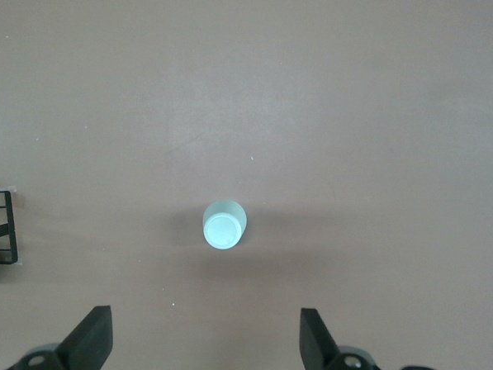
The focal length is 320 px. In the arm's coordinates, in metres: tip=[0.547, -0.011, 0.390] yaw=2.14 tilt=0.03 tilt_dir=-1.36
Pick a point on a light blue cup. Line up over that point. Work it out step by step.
Light blue cup: pixel (224, 216)
Where the gripper would land: (228, 218)
Gap right in the picture ≈ -0.006 m
Gap up in the picture ≈ 0.003 m
Picture right, in the arm's axes = (cos(yaw), sin(yaw)) = (cos(2.14), sin(2.14)) = (-0.539, 0.842)
Picture up, in the arm's axes = (-sin(yaw), cos(yaw)) = (-0.842, -0.539)
Move = gap right × picture right + gap up × picture up = -0.006 × (-0.539, 0.842) + 0.003 × (-0.842, -0.539) = (0.001, -0.007) m
Goal = tip + move = (0.547, -0.011) + (0.001, -0.007) = (0.548, -0.018) m
Distance to move = √(0.001² + (-0.007)²) = 0.007 m
Lined up already (within 0.02 m)? 0.007 < 0.02, so yes
